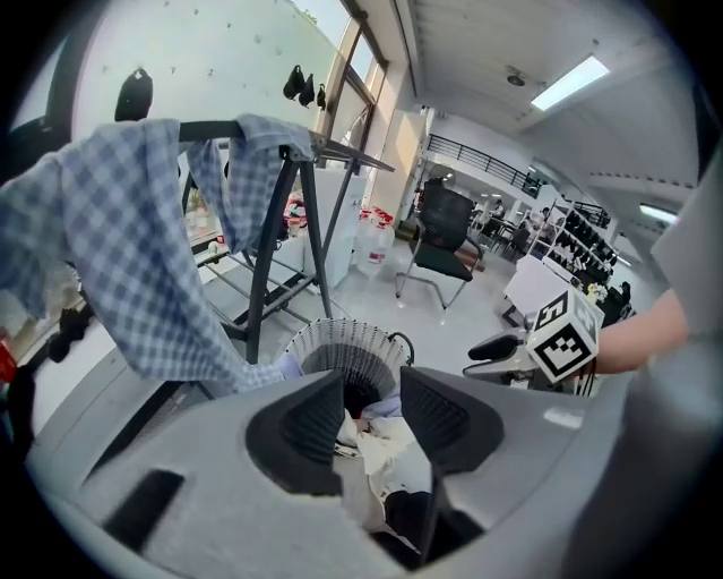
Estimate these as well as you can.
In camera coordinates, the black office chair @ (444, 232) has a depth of 54.2 inches.
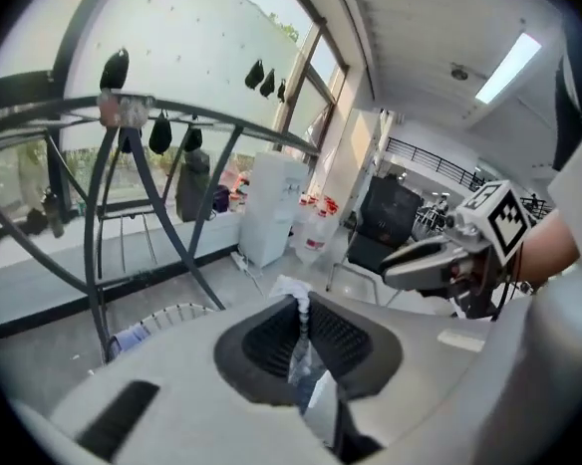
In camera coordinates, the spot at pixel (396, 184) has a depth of 41.8 inches.
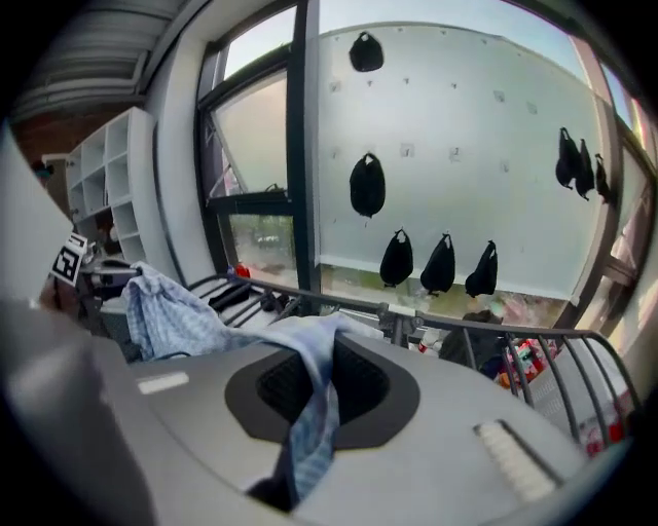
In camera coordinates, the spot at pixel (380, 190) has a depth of 23.0 inches.
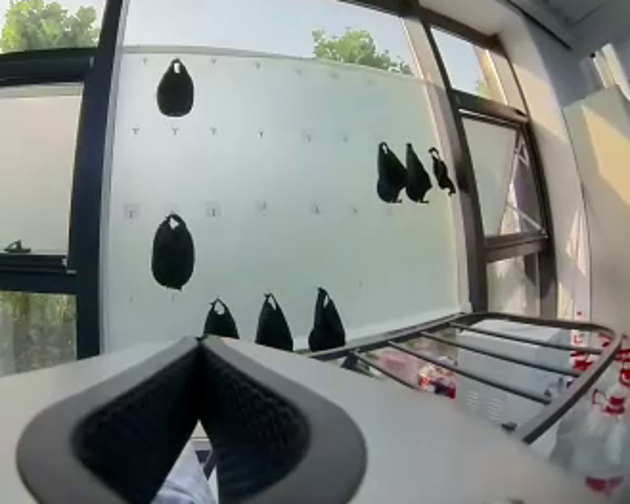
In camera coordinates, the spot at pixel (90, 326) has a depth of 28.0 inches.
